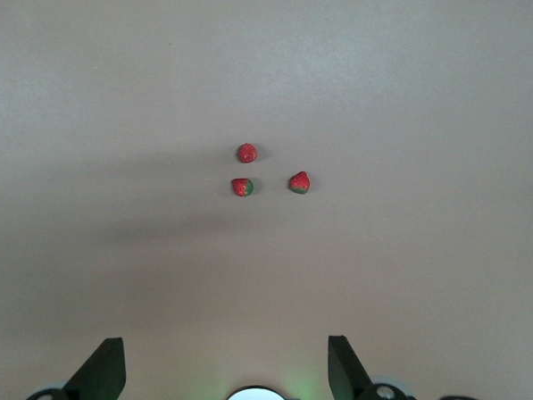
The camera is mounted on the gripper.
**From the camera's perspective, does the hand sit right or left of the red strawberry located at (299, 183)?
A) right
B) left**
B

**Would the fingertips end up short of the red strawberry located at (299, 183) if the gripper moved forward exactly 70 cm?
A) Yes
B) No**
B

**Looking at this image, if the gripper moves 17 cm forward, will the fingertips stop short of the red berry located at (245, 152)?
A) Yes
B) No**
A

